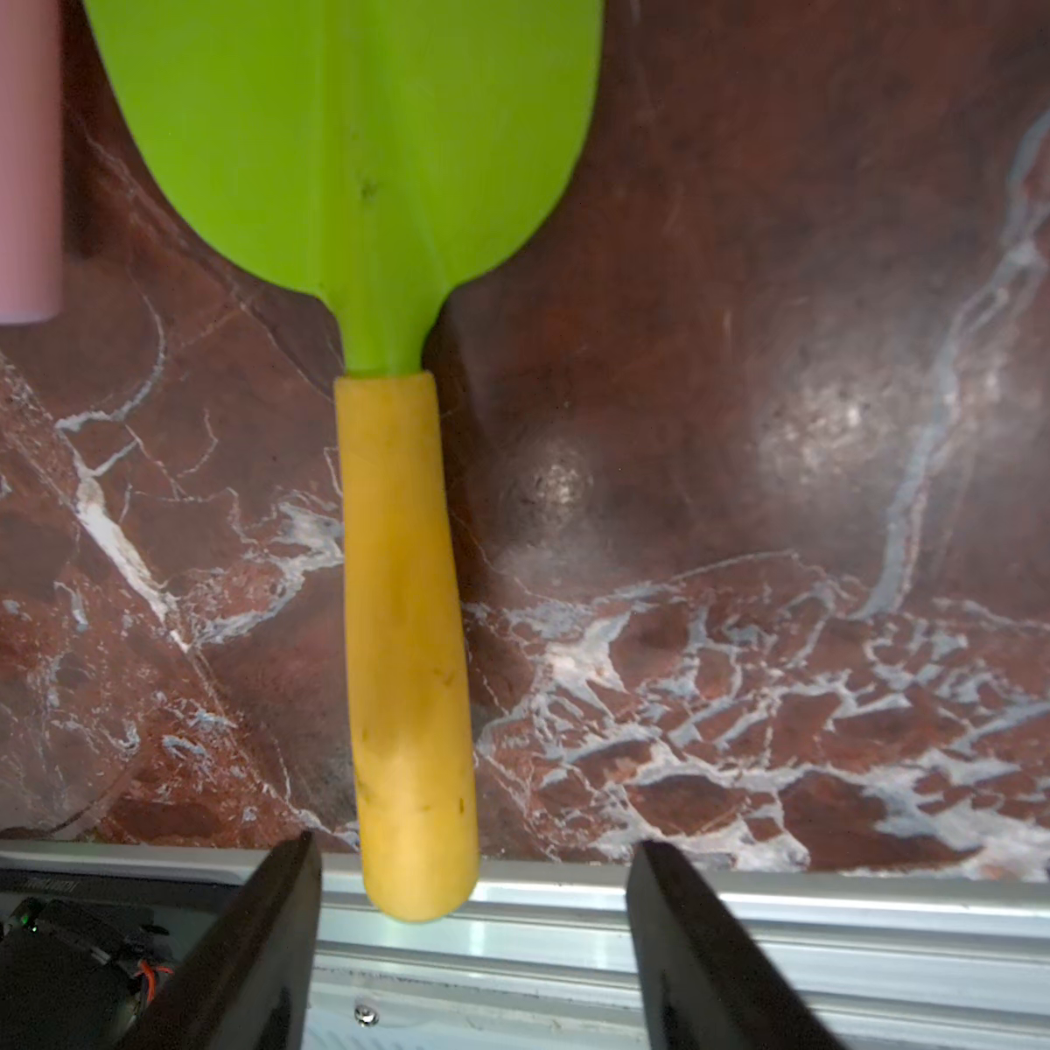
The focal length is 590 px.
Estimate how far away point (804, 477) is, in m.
0.099
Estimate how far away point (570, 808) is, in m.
0.154
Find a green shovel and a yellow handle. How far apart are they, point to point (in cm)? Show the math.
Green shovel: at (359, 140), depth: about 8.8 cm
Yellow handle: at (405, 650), depth: about 10.5 cm
Gap in the image plane: about 7.5 cm
Depth gap = 10.5 - 8.8 = 1.7 cm
Straight-line distance = sqrt(gap in the image plane^2 + depth gap^2) = sqrt(7.5^2 + 1.7^2) = 7.7 cm
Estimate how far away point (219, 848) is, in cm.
21.1
